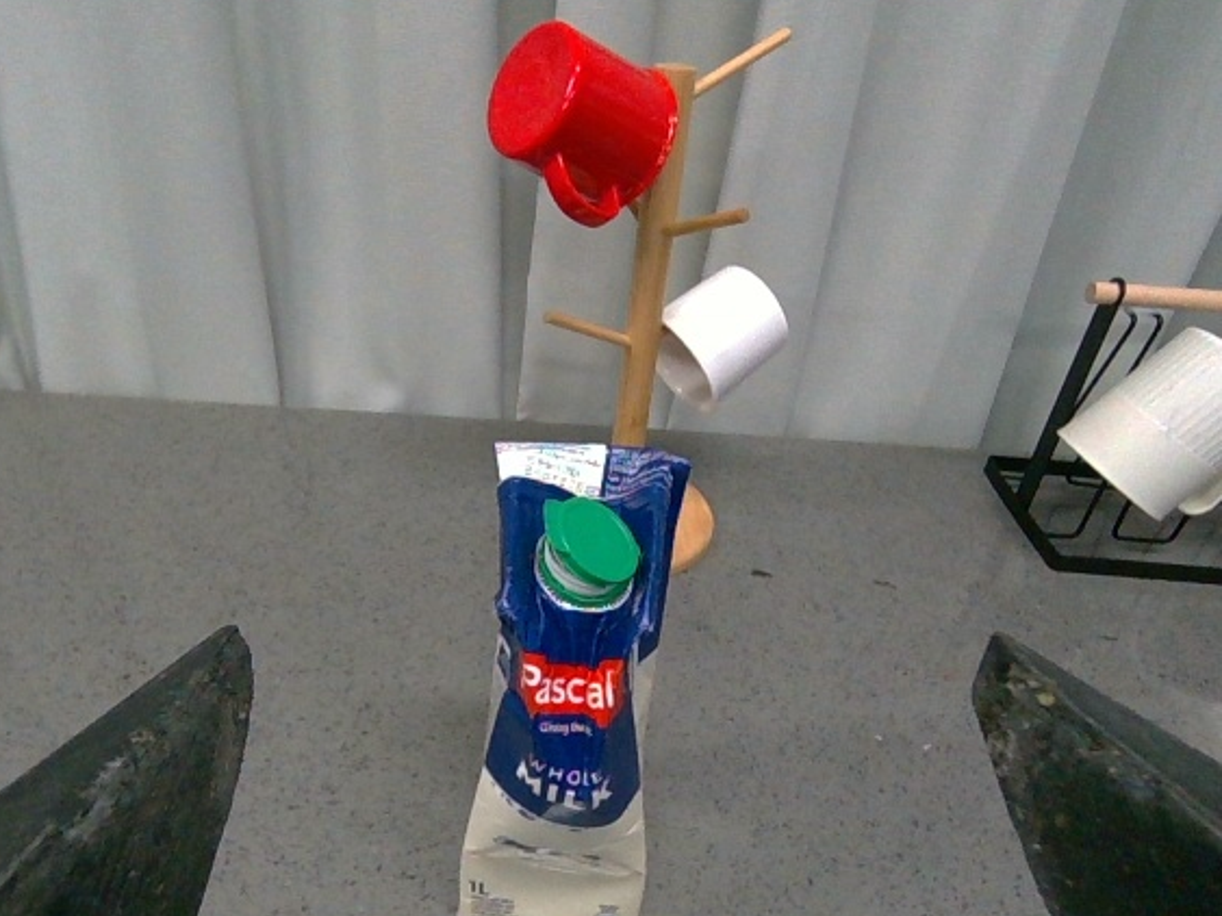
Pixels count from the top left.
[request] how wide would u say the cup @ 587,118 is
[reply] 9.3 cm or so.
[request] Tell me the distance from the camera to the cup @ 587,118.
[reply] It's roughly 40.4 cm from the lens.
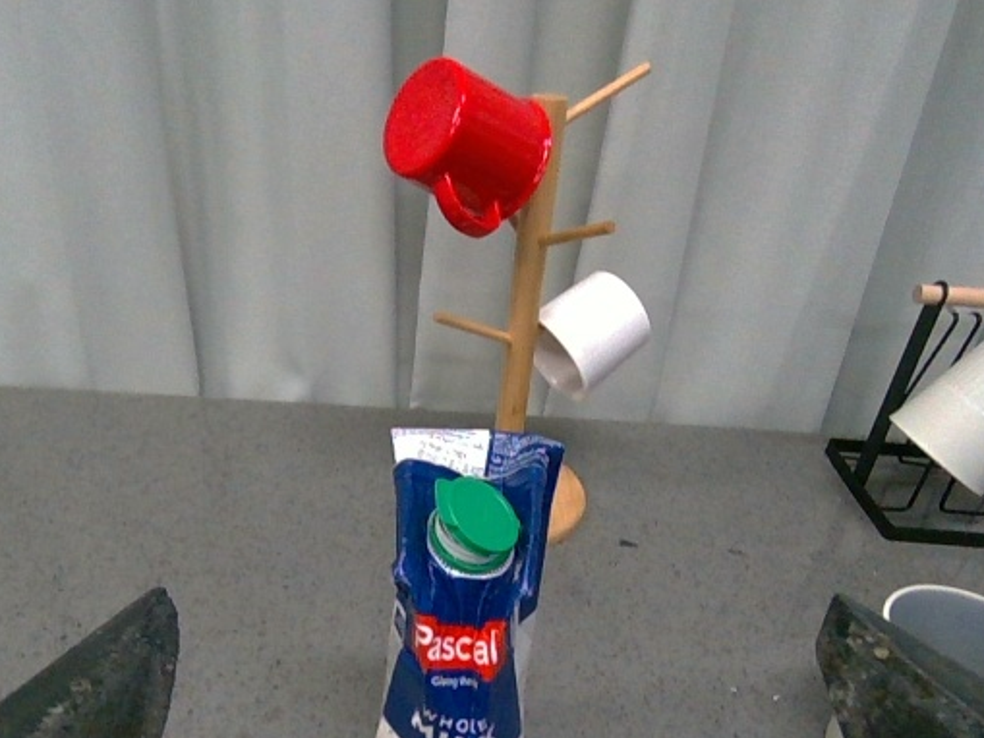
[request] Tell me the distance from the camera to the cup @ 466,140.
[reply] It's roughly 40.4 cm from the lens.
